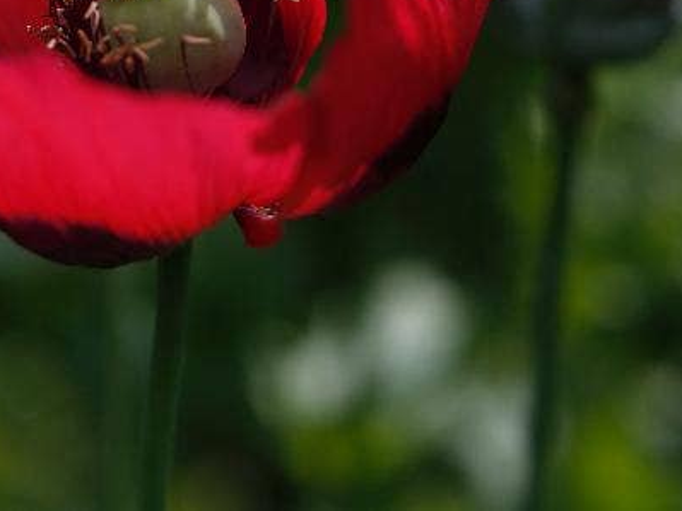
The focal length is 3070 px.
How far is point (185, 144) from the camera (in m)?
0.364
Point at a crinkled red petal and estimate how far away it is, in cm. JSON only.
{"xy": [28, 139], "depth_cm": 36.9}
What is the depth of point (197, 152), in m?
0.366
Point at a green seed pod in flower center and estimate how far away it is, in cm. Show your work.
Position in the image: (151, 17)
Edge pixels: (50, 12), (243, 21)
Size in pixels = √((243 - 50)² + (21 - 12)²) = 193 px
Physical size ≈ 2.6 cm
Distance from the camera = focal length · physical size / size in pixels = 3070 · 2.6 / 193 = 41.4 cm
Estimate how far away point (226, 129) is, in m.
0.363
